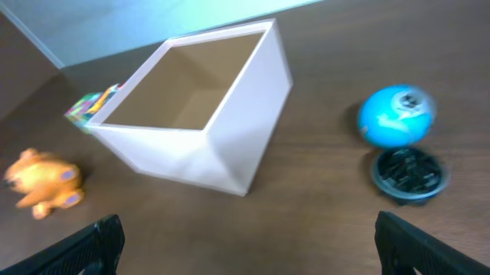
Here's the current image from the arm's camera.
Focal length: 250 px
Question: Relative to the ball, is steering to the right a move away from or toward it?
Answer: toward

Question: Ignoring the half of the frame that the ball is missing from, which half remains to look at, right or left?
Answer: right

